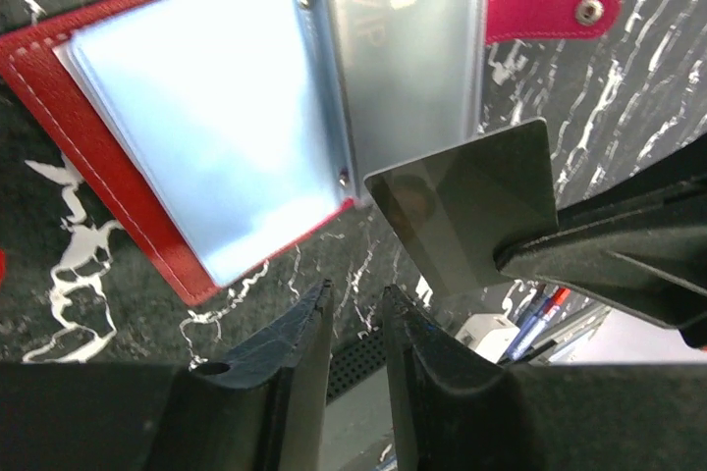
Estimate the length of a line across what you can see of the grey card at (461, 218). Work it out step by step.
Physical span ≈ 5.4 cm
Endpoints: (400, 239), (553, 188)
Span in the image = sqrt((553 - 400)^2 + (239 - 188)^2) = 161 px
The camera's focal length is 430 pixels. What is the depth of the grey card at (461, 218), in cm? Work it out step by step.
Distance = focal length * physical span / span in the image = 430 * 5.4 / 161 = 14.4 cm
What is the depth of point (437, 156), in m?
0.12
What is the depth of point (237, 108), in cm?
12.9
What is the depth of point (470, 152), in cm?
12.4
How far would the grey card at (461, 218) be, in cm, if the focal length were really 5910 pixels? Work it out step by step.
Distance = focal length * physical span / span in the image = 5910 * 5.4 / 161 = 198.2 cm
